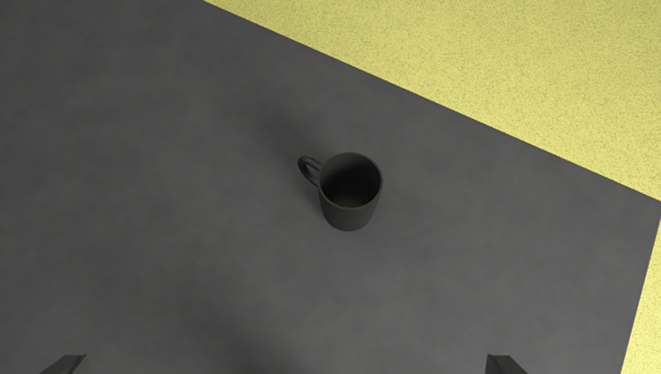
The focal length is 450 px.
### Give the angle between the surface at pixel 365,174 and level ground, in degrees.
87 deg

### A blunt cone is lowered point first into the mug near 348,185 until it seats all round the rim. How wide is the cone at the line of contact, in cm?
6.7 cm

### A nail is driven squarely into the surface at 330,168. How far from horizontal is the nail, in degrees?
2 deg

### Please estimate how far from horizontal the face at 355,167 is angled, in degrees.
88 deg

